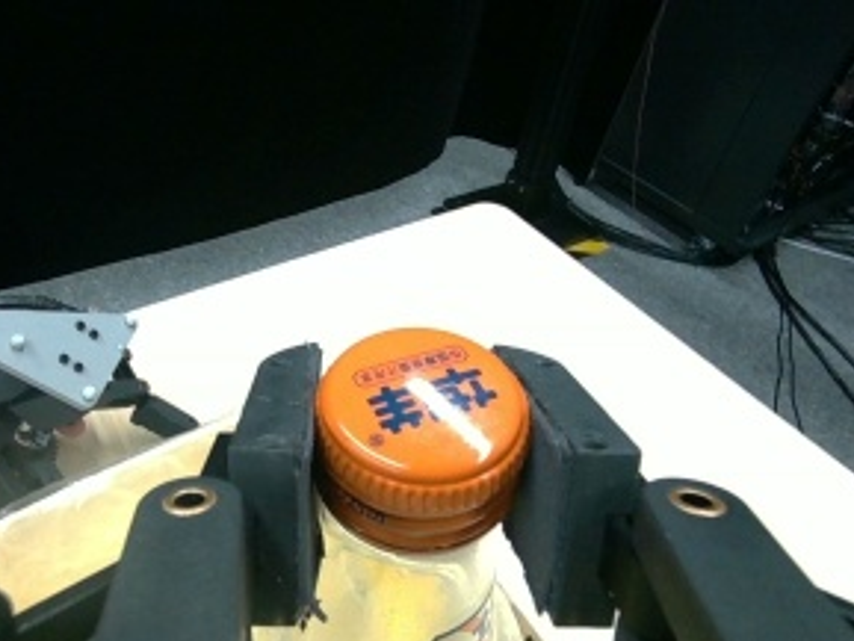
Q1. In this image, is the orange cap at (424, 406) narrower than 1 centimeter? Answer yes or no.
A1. no

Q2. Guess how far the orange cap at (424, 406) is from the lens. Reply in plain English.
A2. From where the picture was taken, the orange cap at (424, 406) is about 8.3 centimeters away.

